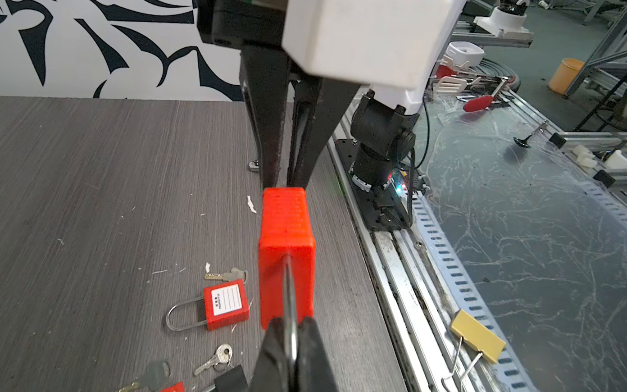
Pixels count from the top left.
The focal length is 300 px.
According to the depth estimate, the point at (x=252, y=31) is 13.0 cm from the camera.
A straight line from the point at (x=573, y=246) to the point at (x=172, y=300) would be 58.6 cm long.
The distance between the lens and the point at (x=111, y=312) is 33.1 cm.
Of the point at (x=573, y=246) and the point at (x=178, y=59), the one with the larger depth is the point at (x=178, y=59).
